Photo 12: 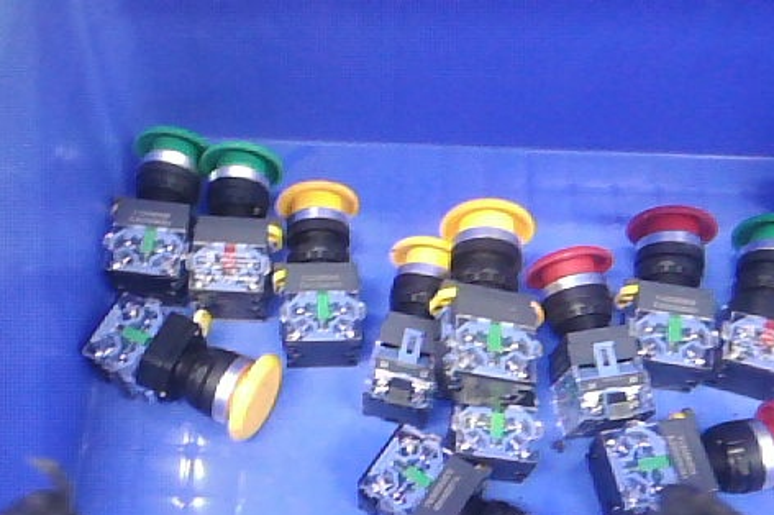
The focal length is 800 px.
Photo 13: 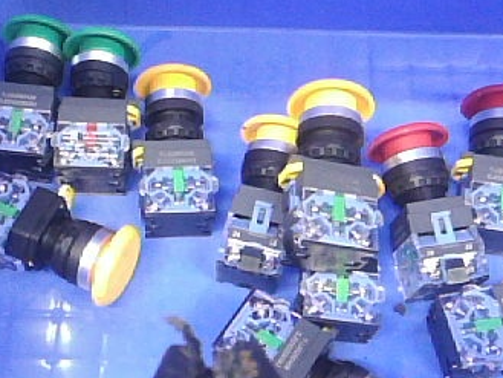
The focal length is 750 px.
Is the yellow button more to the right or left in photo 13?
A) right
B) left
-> B) left
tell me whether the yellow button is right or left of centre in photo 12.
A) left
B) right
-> A) left
